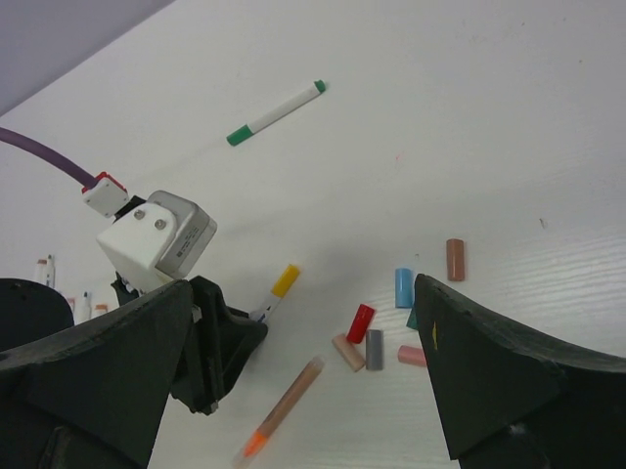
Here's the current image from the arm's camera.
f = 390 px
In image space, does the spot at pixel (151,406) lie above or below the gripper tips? The spot at pixel (151,406) appears below the gripper tips in the photo.
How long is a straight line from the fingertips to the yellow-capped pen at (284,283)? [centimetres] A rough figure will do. That's about 20 centimetres.
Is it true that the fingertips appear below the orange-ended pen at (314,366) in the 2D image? No.
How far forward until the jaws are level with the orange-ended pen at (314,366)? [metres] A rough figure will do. Approximately 0.04 metres.
